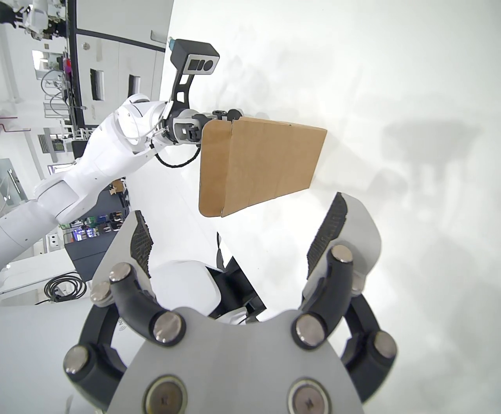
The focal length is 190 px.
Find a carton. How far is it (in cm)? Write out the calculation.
Position in the image: (265, 161)
Endpoints: (260, 202), (265, 119)
Size in pixels = √((265 − 260)² + (202 − 119)²) = 83 px
Real size ≈ 8.0 cm
Depth = focal length × real size ÷ size in pixels = 190 × 8.0 ÷ 83 = 18.3 cm
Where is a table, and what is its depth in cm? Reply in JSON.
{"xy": [391, 78], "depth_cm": 17.3}
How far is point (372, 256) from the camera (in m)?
0.077
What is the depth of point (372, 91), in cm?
18.8
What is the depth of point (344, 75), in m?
0.206
